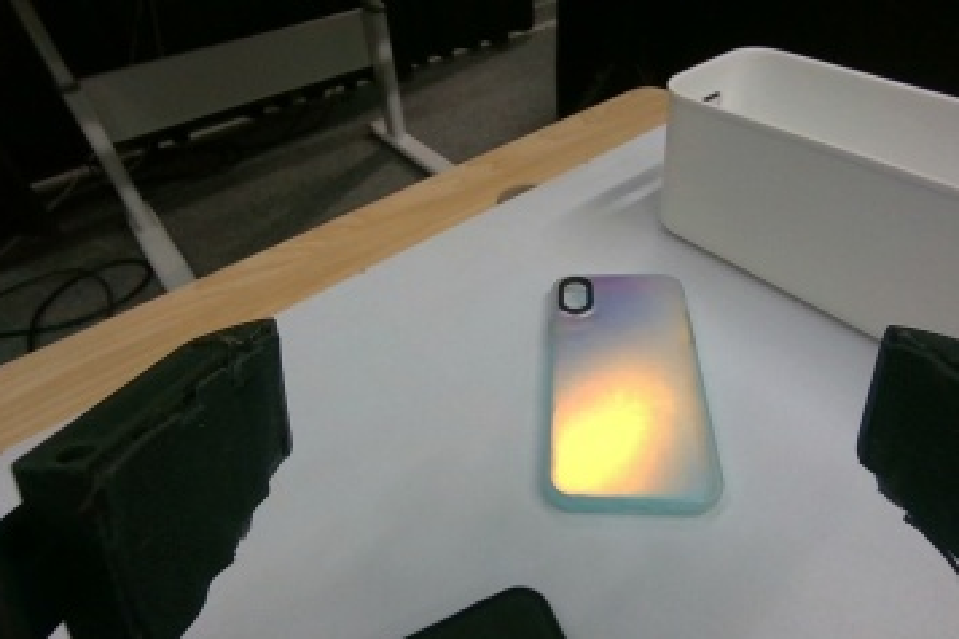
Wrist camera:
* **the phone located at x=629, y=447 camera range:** 25.9 cm
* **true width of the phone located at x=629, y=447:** 7.3 cm
